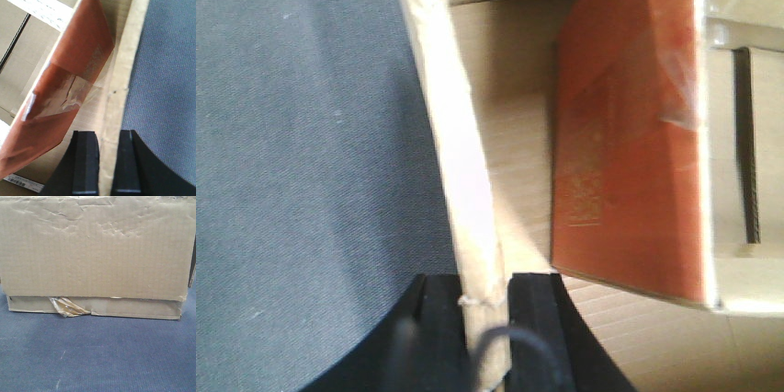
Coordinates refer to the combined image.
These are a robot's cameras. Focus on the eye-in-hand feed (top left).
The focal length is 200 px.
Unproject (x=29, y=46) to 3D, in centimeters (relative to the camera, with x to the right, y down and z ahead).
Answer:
(-9.5, -7.1, 28.2)

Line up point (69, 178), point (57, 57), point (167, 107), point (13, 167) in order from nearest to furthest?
point (69, 178), point (57, 57), point (13, 167), point (167, 107)

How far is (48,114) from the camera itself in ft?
0.53

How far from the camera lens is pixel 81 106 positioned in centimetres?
25.6

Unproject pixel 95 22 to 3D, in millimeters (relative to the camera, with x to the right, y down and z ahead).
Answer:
(-2, -62, 165)

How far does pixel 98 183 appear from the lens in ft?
0.25

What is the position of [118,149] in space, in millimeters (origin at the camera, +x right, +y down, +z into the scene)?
(9, 23, 92)

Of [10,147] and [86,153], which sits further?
[10,147]

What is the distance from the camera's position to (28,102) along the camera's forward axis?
0.13 metres

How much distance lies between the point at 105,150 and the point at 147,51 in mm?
209

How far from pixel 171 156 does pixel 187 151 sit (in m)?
0.02

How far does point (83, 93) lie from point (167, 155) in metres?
0.14

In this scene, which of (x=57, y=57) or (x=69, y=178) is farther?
(x=57, y=57)

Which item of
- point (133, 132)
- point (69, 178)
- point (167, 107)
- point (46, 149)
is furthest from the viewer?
point (167, 107)

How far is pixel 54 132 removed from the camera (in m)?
0.20

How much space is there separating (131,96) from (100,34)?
0.350ft

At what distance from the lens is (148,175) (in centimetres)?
7.1

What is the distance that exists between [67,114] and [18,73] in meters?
0.12

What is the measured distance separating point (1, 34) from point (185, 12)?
25.1cm

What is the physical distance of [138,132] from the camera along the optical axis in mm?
267

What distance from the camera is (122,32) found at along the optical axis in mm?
224

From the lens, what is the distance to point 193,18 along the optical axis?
258 millimetres

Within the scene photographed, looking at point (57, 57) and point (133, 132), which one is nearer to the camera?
point (133, 132)
